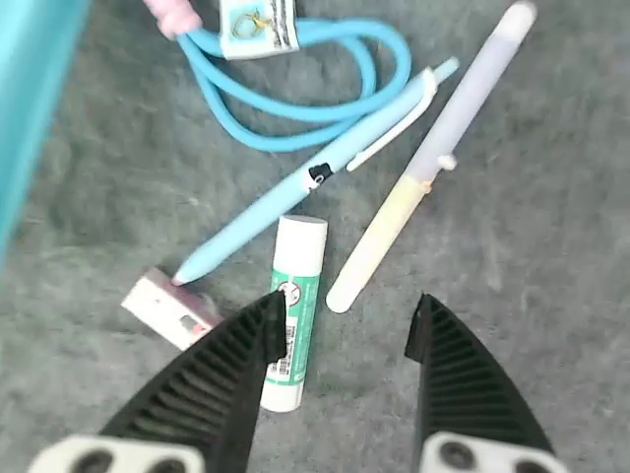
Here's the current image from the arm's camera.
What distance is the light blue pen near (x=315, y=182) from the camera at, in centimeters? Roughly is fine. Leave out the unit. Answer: 19
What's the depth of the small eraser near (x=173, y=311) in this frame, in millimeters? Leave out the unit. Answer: 189
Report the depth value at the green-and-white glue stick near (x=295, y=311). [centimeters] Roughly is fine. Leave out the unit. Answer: 19
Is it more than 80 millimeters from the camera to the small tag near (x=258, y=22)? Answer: Yes
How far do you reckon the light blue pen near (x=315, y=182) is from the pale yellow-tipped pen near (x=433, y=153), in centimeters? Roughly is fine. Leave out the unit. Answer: 5
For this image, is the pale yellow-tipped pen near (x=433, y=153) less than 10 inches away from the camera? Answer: Yes
